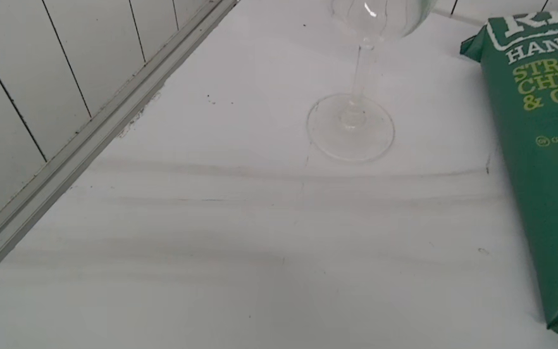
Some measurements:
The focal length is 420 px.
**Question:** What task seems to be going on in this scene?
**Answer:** Unclear; no action is visible

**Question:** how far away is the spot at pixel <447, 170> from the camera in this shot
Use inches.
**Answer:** 12.2 inches

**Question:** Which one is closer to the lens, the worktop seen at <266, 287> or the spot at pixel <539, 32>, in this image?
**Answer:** the worktop seen at <266, 287>

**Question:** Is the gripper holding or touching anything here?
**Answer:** No gripper is visible

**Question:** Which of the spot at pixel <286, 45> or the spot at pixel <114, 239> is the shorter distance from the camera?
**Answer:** the spot at pixel <114, 239>

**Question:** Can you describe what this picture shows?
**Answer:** A stemmed clear glass and a green packet sit on a white surface with faint smudges and a few crumbs, next to a tiled wall.

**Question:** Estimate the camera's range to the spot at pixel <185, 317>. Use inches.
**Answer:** 9.6 inches

